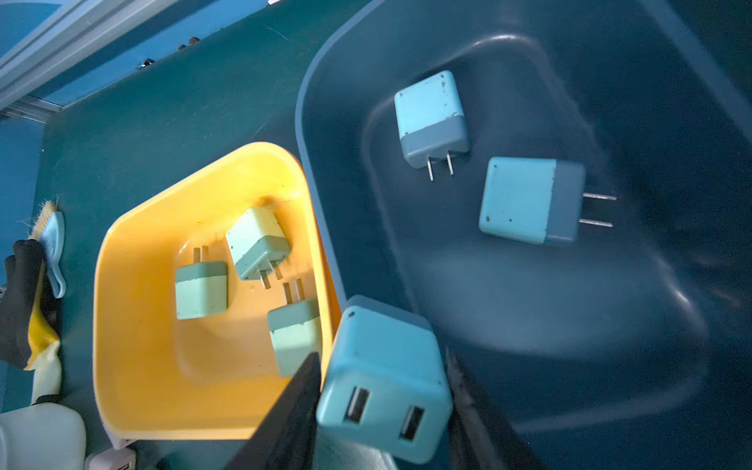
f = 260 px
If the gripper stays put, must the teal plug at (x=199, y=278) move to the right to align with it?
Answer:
yes
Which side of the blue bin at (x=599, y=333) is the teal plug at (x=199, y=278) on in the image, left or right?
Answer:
left
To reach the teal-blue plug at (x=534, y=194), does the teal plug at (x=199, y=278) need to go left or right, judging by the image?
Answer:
right
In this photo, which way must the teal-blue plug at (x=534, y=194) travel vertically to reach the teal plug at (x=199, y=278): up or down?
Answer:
down
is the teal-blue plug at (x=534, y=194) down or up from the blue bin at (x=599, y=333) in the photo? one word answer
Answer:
up
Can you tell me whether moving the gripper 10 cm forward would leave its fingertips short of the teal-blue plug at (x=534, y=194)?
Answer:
no
